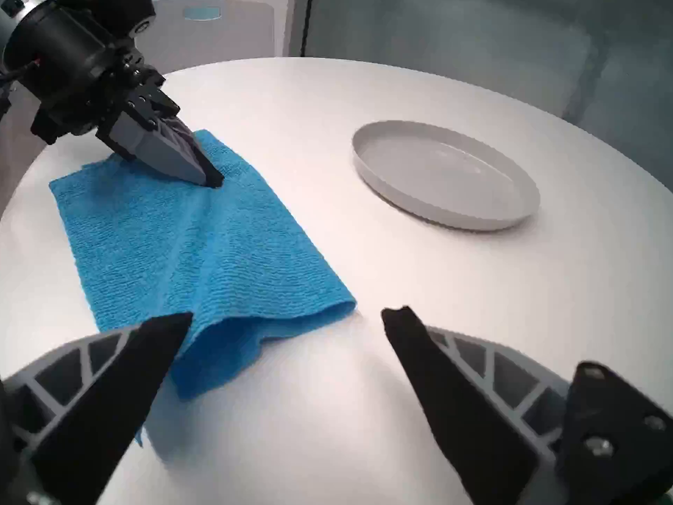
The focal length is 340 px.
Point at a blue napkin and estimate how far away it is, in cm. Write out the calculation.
Location: (159, 245)
Edge pixels: (91, 308), (281, 202)
Size in the image = √((281 - 91)² + (308 - 202)²) = 218 px
True size ≈ 13.9 cm
Depth = focal length · true size / size in the image = 340 · 13.9 / 218 = 21.7 cm
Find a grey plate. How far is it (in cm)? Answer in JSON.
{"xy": [438, 173], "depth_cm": 33.5}
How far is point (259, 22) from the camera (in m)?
1.02
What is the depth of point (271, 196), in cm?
25.4
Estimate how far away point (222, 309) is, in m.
0.16
